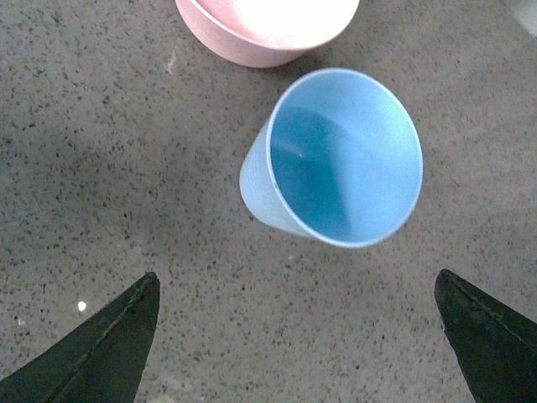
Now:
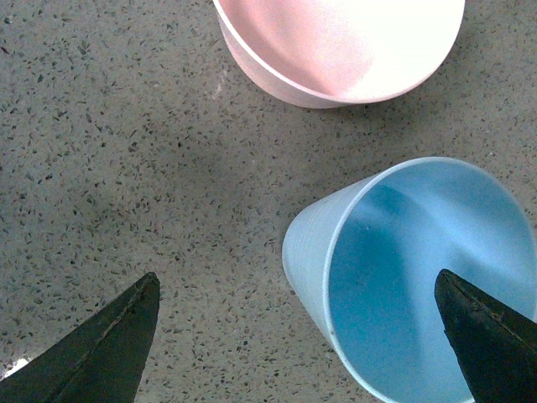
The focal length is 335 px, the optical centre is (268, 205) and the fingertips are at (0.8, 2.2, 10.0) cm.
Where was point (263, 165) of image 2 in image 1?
[218, 115]
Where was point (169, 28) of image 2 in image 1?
[130, 3]
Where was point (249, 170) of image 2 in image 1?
[207, 118]
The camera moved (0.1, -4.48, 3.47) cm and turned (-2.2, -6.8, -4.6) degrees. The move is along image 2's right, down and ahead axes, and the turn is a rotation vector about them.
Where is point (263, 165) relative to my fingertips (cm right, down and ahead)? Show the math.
Same point in image 1: (218, 115)
Lens distortion: small
With the camera's turn undone = (218, 115) rotated by (2.2, 6.8, 4.6) degrees = (266, 100)
Shift in y = 100 - 165 = -65 px
Pixels from centre = 100 - 205 = -105 px
Depth = (focal length * move down - pixels from centre * move ahead) / shift = (335 * (-4.48) - (-105) * 3.47) / (-65) = (-1500.8 - (-364.35)) / (-65) = -1136.45 / (-65) = 17.5 cm
Right of the camera = (x - centre x) * depth / focal length = (263 - 268) * 17.5 / 335 = -0.3 cm
Down from the camera = (y - centre y) * depth / focal length = (165 - 205) * 17.5 / 335 = -2.1 cm
Offset = (right, down, depth) - fingertips = (-0.3, -2.1, 17.5) - (0.8, 2.2, 10.0) = (-1.1, -4.3, 7.5) cm
Is that point where the fingertips would close? no
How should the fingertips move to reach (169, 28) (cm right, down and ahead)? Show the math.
Same point in image 1: (130, 3)
Lens distortion: small
With the camera's turn undone = (130, 3) rotated by (2.2, 6.8, 4.6) degrees = (188, -16)
Shift in y = -16 - 28 = -44 px
Pixels from centre = -16 - 205 = -221 px
Depth = (focal length * move down - pixels from centre * move ahead) / shift = (335 * (-4.48) - (-221) * 3.47) / (-44) = (-1500.8 - (-766.87)) / (-44) = -733.93 / (-44) = 16.7 cm
Right of the camera = (x - centre x) * depth / focal length = (169 - 268) * 16.7 / 335 = -4.9 cm
Down from the camera = (y - centre y) * depth / focal length = (28 - 205) * 16.7 / 335 = -8.8 cm
Offset = (right, down, depth) - fingertips = (-4.9, -8.8, 16.7) - (0.8, 2.2, 10.0) = (-5.7, -11.0, 6.7) cm
Is that point where the fingertips would close? no
